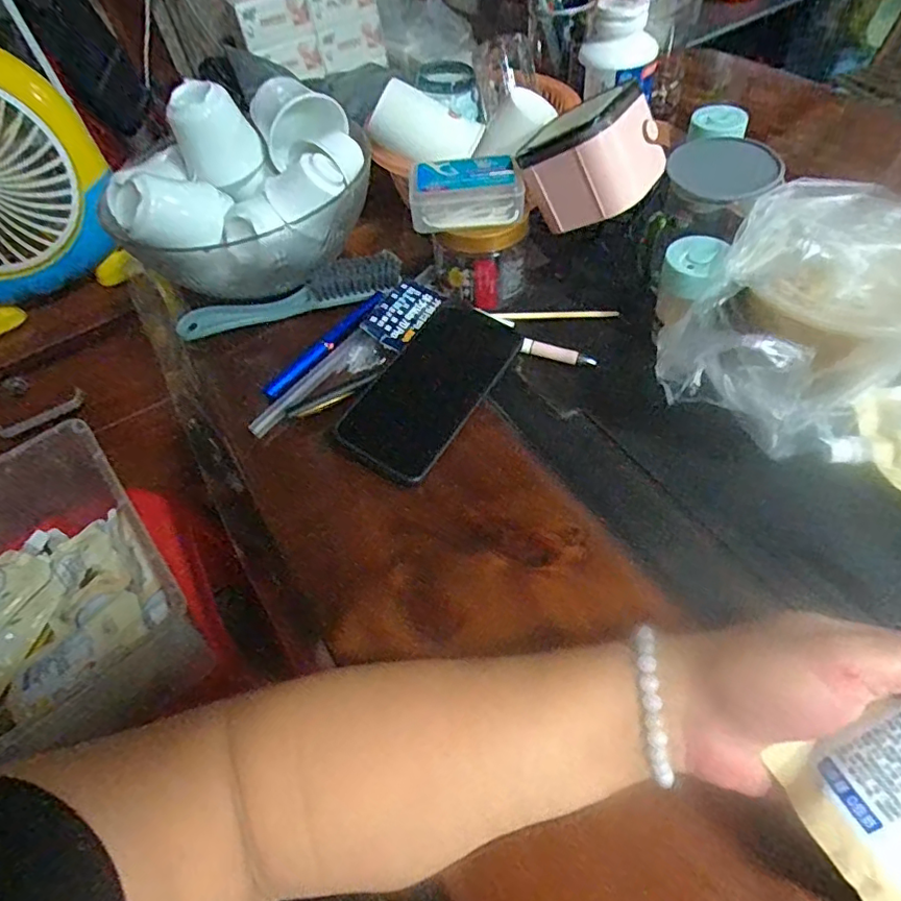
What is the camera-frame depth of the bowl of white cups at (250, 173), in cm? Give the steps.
Edges: (300, 81), (174, 285)
Physical size across the line of sight ≈ 19.9 cm
Apparent size = √((300 - 174)² + (285 - 81)²) = 240 px
Focal length ≈ 580 px
Distance = focal length × physical size / apparent size = 580 × 19.9 / 240 = 48.1 cm
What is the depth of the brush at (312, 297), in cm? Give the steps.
Edges: (177, 321), (401, 269)
Physical size across the line of sight ≈ 20.1 cm
Apparent size = √((401 - 177)² + (321 - 269)²) = 230 px
Distance = focal length × physical size / apparent size = 580 × 20.1 / 230 = 50.7 cm
